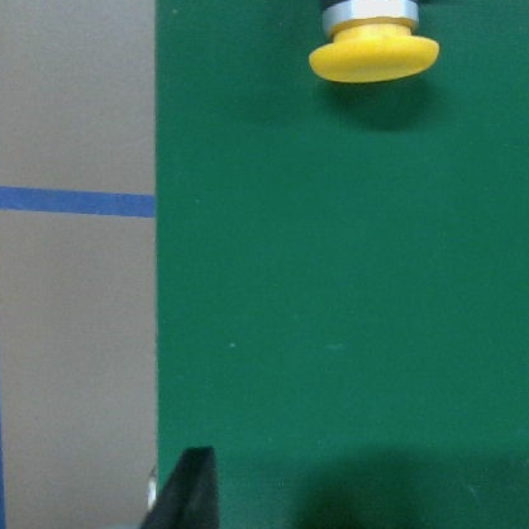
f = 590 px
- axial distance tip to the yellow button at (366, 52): 0.016 m
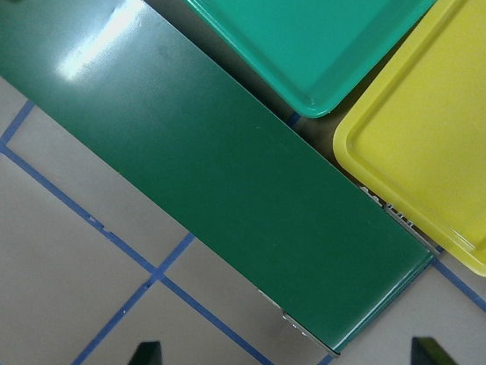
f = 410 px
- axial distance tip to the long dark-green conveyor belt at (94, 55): 0.264 m
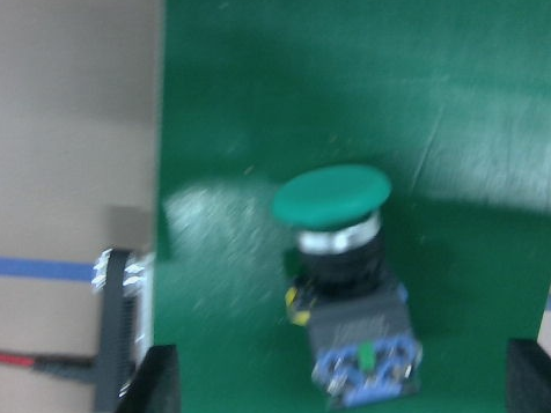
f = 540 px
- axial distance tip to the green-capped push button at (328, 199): 0.025 m
